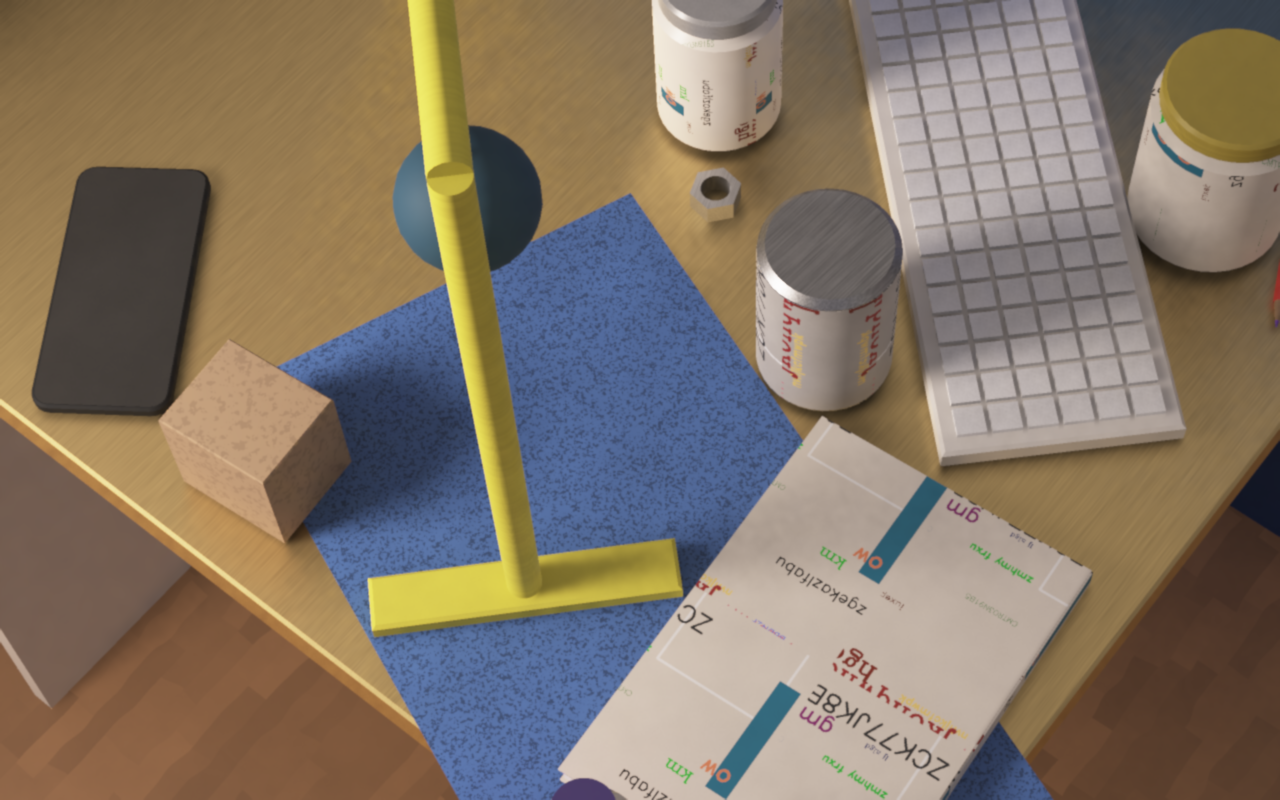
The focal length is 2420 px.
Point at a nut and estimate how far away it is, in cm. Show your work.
Location: (715, 183)
Endpoints: (715, 169), (715, 220)
Apparent size = 220 - 169 = 51 px
True size ~ 3.0 cm
Depth = focal length * true size / apparent size = 2420 * 3.0 / 51 = 142.4 cm
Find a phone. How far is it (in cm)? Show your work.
Location: (122, 292)
Endpoints: (55, 279), (190, 303)
Apparent size = sqrt((190 - 55)**2 + (303 - 279)**2) = 137 px
True size ~ 7.9 cm
Depth = focal length * true size / apparent size = 2420 * 7.9 / 137 = 139.5 cm
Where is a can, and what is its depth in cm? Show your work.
Location: (827, 298)
Endpoints: (756, 299), (897, 299)
Apparent size = 897 - 756 = 141 px
True size ~ 7.2 cm
Depth = focal length * true size / apparent size = 2420 * 7.2 / 141 = 123.6 cm
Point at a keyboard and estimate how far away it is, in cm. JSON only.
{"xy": [1013, 230], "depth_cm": 133.6}
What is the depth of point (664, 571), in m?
1.245
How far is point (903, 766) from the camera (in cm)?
118.4
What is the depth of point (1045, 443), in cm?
127.4
